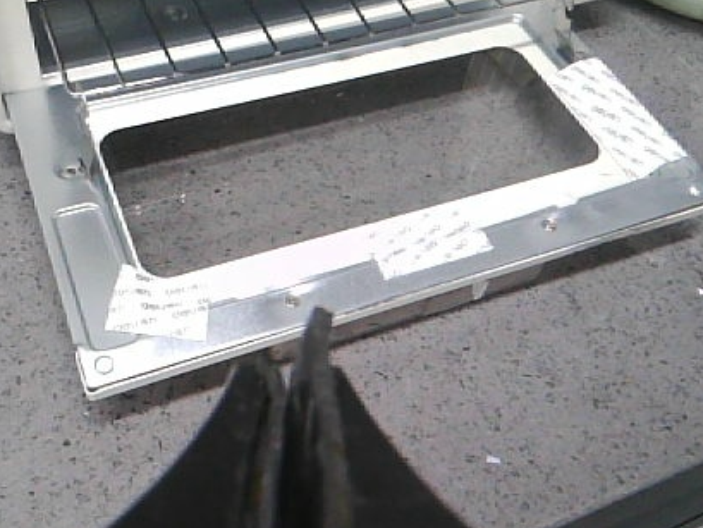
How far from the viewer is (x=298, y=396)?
119 mm

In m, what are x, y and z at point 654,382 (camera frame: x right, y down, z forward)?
(0.125, 0.049, 0.364)

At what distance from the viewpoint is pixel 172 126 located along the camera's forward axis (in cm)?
43.2

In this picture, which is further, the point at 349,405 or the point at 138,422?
the point at 138,422

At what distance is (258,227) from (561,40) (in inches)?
7.45

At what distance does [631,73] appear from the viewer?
49.9 cm

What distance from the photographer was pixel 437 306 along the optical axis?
37.1 centimetres

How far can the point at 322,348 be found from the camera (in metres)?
0.128

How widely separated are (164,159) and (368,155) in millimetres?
104

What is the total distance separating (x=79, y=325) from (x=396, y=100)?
8.97 inches

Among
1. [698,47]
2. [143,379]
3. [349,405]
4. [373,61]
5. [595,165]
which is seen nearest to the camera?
[349,405]

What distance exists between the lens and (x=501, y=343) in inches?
14.51

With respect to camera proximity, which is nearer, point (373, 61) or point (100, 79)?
point (100, 79)

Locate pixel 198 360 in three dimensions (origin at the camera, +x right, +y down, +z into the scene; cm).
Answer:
(-5.7, 3.6, 31.1)

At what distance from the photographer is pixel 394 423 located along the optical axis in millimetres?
339

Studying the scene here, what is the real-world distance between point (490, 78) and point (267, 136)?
0.425 ft

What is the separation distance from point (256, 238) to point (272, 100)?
98 mm

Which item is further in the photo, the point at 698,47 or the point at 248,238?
the point at 698,47

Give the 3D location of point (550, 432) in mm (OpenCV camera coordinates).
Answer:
(79, 67, 344)

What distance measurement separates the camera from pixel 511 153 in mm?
441

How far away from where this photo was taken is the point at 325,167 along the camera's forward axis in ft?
1.394

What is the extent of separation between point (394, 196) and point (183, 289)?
134 millimetres

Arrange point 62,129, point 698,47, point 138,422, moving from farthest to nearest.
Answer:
point 698,47 → point 62,129 → point 138,422
